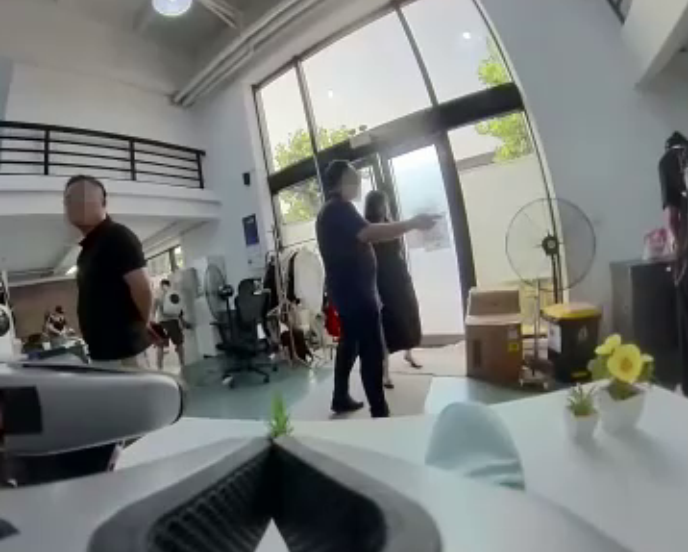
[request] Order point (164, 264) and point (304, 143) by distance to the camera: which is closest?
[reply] Point (304, 143).
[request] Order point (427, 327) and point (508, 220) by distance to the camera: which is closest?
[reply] Point (508, 220).
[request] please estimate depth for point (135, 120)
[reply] 340 centimeters.
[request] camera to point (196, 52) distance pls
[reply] 390 centimeters.
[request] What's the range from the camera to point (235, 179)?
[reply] 420 centimeters.
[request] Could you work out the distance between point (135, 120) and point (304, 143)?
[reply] 268 centimeters.
